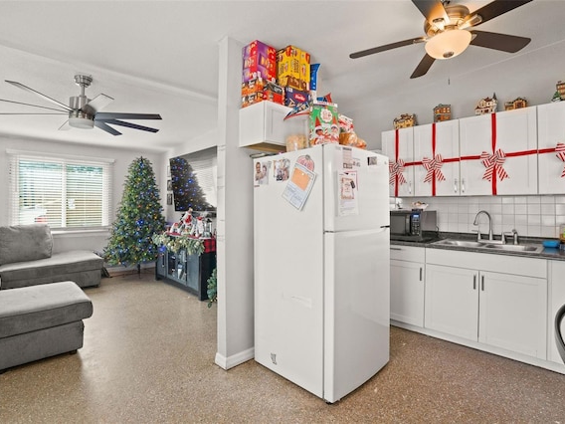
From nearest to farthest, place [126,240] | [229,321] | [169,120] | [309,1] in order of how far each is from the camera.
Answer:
[309,1]
[229,321]
[169,120]
[126,240]

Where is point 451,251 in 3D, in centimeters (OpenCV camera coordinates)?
(148, 34, 274)

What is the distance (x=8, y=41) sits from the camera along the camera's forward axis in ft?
8.04

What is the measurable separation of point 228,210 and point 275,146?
2.04ft

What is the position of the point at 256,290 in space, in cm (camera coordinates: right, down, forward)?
(-20, 60, 246)

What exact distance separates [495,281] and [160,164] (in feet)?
20.5

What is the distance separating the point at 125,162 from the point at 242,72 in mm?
4691

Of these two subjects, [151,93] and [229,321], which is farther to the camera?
[151,93]

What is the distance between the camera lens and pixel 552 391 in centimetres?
204

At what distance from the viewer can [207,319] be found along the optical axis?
138 inches

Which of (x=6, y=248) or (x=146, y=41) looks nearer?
(x=146, y=41)

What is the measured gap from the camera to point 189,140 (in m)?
5.80

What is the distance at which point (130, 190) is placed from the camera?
222 inches

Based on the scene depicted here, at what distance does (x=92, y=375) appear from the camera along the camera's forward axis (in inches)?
93.5

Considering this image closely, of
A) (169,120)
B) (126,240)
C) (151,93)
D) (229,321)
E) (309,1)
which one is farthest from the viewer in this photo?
(126,240)

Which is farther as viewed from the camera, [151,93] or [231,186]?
[151,93]

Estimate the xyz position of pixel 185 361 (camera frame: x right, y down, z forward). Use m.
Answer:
(-0.77, 1.19, 2.55)

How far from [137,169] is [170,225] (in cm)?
116

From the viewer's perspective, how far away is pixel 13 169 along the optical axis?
5236mm

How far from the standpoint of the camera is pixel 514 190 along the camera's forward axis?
8.87 feet

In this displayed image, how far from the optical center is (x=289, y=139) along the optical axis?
7.41ft

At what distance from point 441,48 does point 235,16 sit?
4.55ft

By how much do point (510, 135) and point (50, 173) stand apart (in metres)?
6.65
